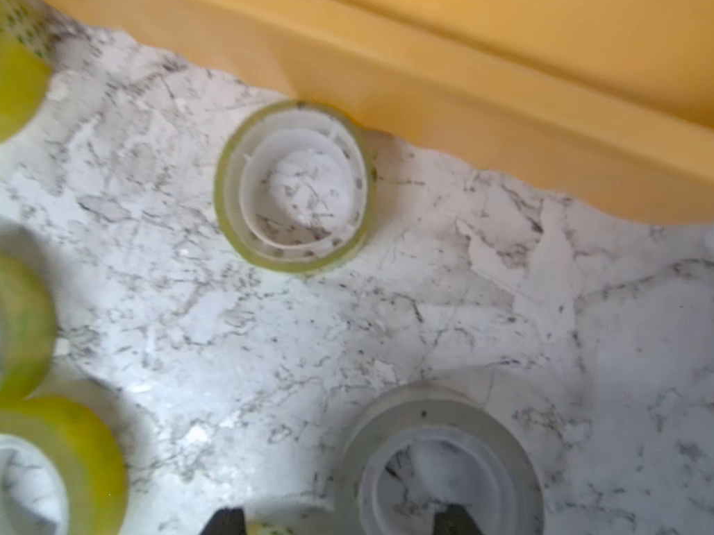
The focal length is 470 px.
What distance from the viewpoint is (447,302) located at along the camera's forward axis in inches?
5.03

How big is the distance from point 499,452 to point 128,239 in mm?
115

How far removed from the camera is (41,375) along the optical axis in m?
0.127

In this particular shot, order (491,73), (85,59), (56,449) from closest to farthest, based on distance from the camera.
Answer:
(491,73)
(56,449)
(85,59)

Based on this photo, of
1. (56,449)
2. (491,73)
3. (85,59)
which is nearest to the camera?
(491,73)

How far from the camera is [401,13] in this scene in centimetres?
13.2

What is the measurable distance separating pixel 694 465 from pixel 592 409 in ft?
0.093

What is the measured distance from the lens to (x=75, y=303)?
0.430 ft

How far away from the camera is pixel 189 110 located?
134mm

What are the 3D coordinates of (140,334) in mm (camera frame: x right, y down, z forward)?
(-61, 18, 130)

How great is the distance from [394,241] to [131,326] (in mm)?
77

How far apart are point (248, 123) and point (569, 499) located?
122 millimetres

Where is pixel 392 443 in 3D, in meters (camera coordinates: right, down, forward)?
(0.009, 0.043, 0.121)

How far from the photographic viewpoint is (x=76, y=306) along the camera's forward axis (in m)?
0.131

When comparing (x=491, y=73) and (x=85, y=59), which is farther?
(x=85, y=59)

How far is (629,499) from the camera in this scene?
12.2 centimetres

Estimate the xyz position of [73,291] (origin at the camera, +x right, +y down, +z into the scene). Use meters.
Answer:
(-0.082, 0.007, 0.131)

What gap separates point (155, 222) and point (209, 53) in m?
0.046

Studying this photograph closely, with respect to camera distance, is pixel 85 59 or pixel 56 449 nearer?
pixel 56 449

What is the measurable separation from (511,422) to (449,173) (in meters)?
0.065

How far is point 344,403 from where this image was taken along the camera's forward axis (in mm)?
127

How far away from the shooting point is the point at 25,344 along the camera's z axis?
11.9 cm

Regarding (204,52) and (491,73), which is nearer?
(491,73)
